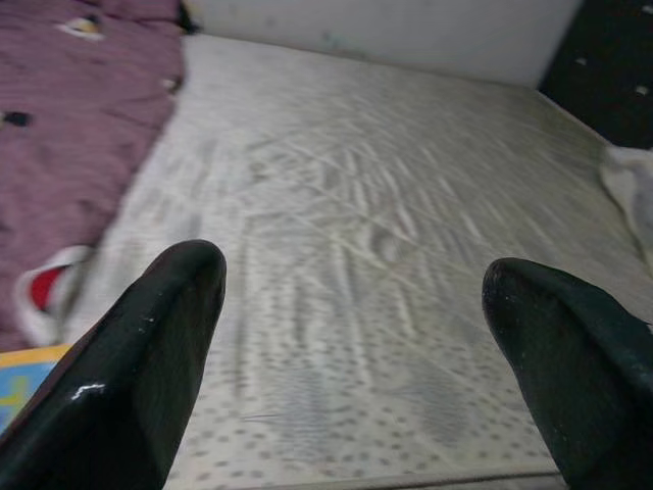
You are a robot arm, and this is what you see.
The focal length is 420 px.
Between pixel <317, 371> and pixel <420, 216>, the object deeper in the scene is pixel <420, 216>.
The depth of pixel <114, 284> is 48 centimeters.
Pixel <437, 421> and pixel <420, 216> sit about 38 centimeters from each other.
Looking through the camera, pixel <205, 413> is about 39 centimeters away.
The distance from the camera to pixel <215, 422> comes out to 38 centimeters.
Pixel <40, 198> appears at a camera distance of 52 centimeters.
In this image, the depth of pixel <437, 421> is roughly 43 centimeters.
